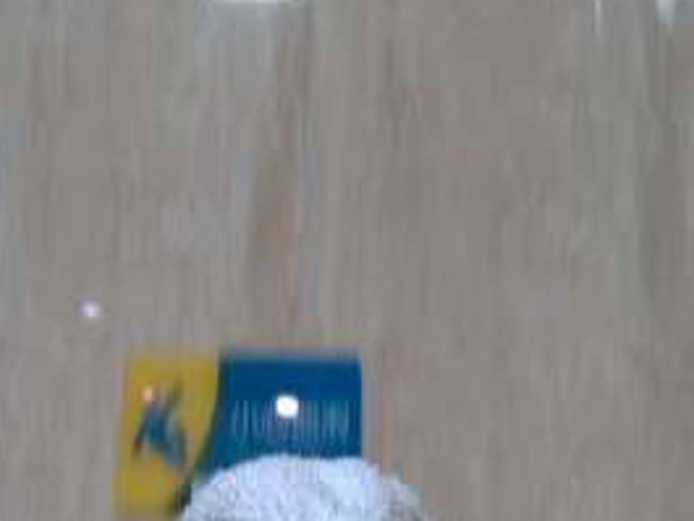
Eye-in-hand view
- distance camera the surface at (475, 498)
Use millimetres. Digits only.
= 397
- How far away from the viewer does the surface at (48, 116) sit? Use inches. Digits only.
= 18.0
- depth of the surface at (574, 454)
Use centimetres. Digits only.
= 40.2
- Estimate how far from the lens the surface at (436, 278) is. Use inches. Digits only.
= 16.8
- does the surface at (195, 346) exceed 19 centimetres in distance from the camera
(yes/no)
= yes
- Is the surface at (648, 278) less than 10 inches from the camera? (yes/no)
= no
